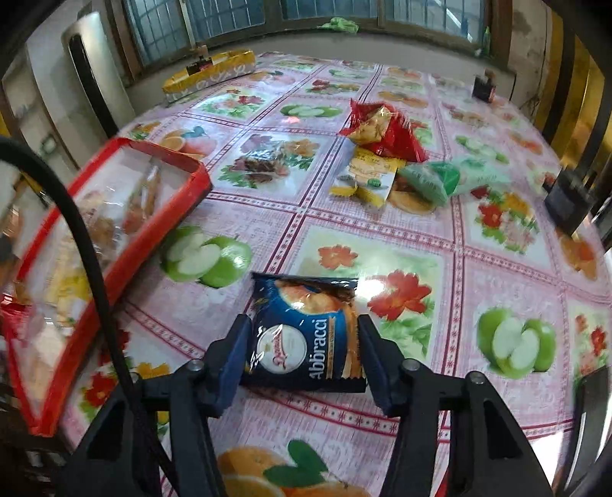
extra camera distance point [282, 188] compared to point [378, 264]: 4.7 cm
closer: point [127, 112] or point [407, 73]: point [407, 73]
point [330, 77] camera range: 37.3 cm
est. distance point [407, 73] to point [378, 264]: 58.9 cm
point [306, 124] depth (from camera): 25.1 cm
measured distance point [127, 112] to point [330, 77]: 181.0 cm
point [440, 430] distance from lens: 8.2 cm
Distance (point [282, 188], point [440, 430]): 20.4 cm
